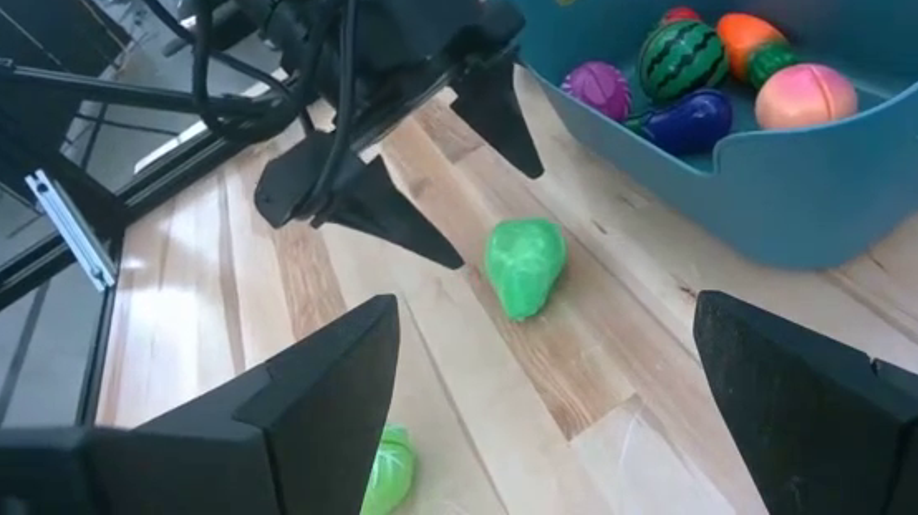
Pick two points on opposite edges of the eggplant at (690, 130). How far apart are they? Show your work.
Physical span ≈ 3.7 cm
Edge pixels: (677, 101), (701, 152)
Apparent span = √((701 - 677)² + (152 - 101)²) = 56 px
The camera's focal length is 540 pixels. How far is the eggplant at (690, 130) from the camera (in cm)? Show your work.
Distance = focal length · physical span / apparent span = 540 · 3.7 / 56 = 35.7 cm
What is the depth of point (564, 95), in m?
0.342
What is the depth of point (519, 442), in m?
0.283
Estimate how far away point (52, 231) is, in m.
0.659
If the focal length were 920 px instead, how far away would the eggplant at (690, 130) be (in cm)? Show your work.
Distance = focal length · physical span / apparent span = 920 · 3.7 / 56 = 60.8 cm
